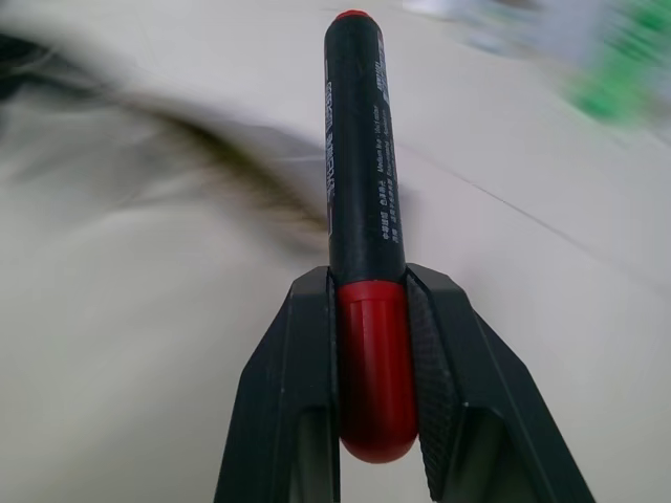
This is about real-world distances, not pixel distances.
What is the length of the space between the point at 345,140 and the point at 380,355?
54mm

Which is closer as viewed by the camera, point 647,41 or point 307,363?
point 307,363

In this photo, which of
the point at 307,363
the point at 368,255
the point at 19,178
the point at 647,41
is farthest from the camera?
the point at 647,41

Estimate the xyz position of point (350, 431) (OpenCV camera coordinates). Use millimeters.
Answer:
(4, 32, 74)

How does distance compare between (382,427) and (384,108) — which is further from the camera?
(384,108)

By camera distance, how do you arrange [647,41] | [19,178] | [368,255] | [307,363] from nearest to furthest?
[307,363]
[368,255]
[19,178]
[647,41]

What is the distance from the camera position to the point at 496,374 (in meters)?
0.06

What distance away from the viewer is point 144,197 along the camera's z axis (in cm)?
25.8

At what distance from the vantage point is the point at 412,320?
0.263ft

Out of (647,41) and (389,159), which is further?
(647,41)

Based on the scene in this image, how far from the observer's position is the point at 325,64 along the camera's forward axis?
0.12 meters

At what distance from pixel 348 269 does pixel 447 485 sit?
0.04m

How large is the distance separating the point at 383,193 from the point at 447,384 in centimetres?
4.9

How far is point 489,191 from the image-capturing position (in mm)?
320

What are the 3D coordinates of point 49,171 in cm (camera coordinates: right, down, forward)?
(-17.8, -5.1, 26.0)

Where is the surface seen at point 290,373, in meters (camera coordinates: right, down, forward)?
(-0.006, 0.018, 0.062)

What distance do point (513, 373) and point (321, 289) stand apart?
3.6 centimetres

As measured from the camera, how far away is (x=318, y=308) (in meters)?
0.07

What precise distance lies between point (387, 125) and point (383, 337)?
0.06m

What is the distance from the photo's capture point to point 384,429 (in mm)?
72

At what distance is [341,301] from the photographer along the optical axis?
8.4 centimetres

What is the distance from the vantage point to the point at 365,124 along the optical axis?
10.4cm

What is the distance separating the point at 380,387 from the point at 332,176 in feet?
0.17
